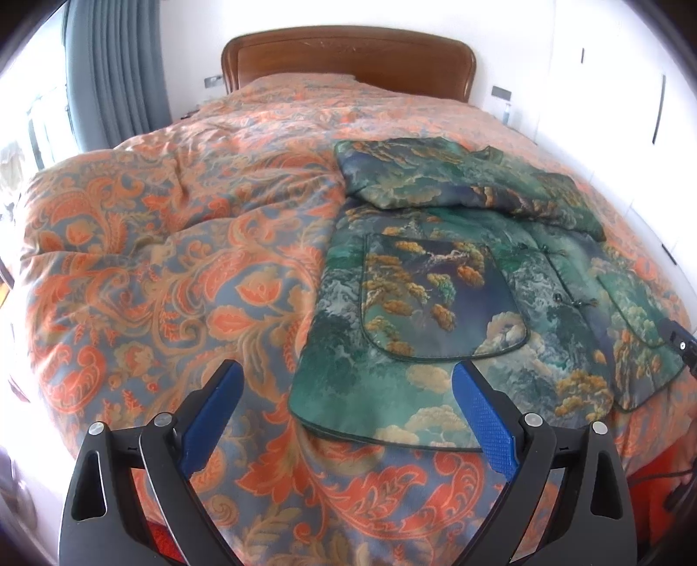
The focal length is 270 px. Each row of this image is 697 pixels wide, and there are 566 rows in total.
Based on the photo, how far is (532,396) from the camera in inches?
5.44

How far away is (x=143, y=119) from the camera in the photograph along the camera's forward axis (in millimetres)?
1299

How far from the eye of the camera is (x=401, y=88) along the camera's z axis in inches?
57.14

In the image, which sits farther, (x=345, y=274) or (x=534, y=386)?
(x=345, y=274)

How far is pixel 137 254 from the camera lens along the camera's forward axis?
0.837 feet

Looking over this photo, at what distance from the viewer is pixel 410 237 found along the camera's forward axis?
262 millimetres

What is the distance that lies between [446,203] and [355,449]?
11.74 inches

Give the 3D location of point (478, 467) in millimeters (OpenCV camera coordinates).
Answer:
(88, 118, 131)

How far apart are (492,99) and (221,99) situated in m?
1.99

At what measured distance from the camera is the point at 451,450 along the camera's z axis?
0.424 ft

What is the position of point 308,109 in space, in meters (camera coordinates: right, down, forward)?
(-0.128, -0.637, 0.805)

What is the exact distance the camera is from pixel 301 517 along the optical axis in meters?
0.12

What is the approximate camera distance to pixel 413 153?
1.278 ft

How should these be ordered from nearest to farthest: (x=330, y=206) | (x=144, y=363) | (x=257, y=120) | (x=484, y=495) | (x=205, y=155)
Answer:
(x=484, y=495)
(x=144, y=363)
(x=330, y=206)
(x=205, y=155)
(x=257, y=120)

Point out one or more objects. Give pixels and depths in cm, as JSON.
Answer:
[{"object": "quilt", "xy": [153, 261], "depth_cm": 25.3}]

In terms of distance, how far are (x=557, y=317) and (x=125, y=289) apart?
1.392 feet

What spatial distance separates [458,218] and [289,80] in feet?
4.80

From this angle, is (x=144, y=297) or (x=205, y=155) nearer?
(x=144, y=297)
